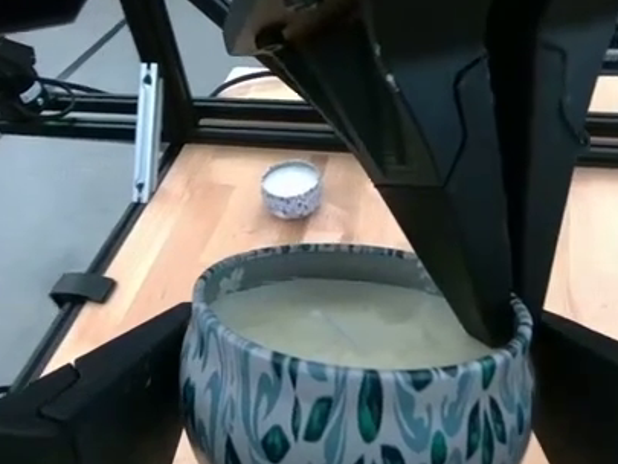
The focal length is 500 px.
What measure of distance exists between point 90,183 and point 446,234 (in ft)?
7.169

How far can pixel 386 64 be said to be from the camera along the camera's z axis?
0.229 ft

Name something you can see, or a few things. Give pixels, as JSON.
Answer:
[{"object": "patterned candle jar", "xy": [354, 371]}]

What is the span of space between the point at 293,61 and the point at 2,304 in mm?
1846

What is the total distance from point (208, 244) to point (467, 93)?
436mm

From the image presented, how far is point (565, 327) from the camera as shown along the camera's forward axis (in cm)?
8.9

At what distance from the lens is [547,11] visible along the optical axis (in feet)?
0.240

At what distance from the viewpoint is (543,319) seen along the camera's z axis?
93 millimetres

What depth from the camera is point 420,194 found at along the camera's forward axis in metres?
0.085

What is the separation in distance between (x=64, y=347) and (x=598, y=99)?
0.636 m

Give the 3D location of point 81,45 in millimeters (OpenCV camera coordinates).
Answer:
(-1351, -1110, 2893)

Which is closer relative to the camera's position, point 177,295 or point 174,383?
point 174,383

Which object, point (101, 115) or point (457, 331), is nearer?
point (457, 331)

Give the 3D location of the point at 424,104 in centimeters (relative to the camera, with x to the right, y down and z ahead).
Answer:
(1.7, -1.9, 7.3)

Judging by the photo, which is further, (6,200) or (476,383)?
(6,200)

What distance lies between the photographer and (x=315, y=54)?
95 mm

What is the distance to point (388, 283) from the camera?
0.363 ft

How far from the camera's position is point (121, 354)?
0.254ft
